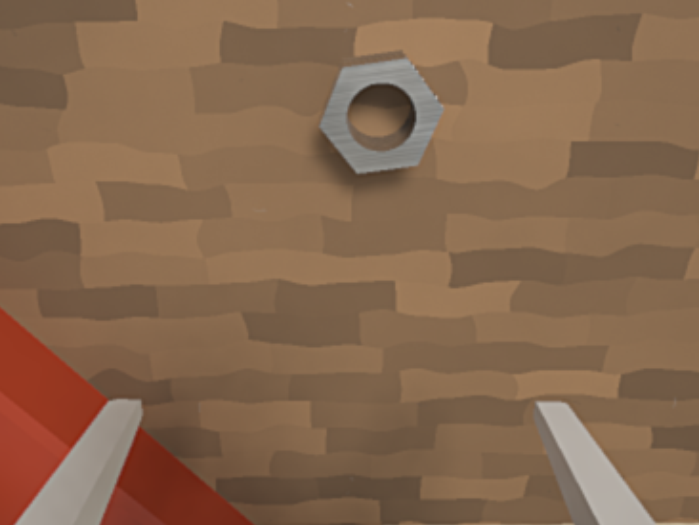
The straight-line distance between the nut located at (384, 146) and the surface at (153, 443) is 15.1 centimeters.
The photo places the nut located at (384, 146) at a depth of 20.4 centimeters.
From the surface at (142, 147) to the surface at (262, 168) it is 3.9 centimeters.
